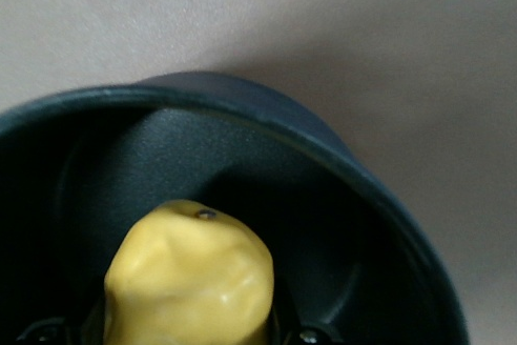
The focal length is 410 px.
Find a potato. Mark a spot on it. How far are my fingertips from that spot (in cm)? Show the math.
Where the fingertips would meet: pixel (192, 297), depth ≈ 16.4 cm
Potato: pixel (190, 289), depth ≈ 11.4 cm
Forward = object depth - fingertip depth = 11.4 - 16.4 = -5.0 cm
Right of the fingertips ≈ 0.3 cm
Down from the fingertips ≈ -2.0 cm
Straight-line distance = √(forward² + right² + down²) = √((-5.0)² + 0.3² + (-2.0)²) = 5.4 cm
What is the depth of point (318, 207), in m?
0.170
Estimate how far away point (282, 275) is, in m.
0.185
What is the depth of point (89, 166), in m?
0.170
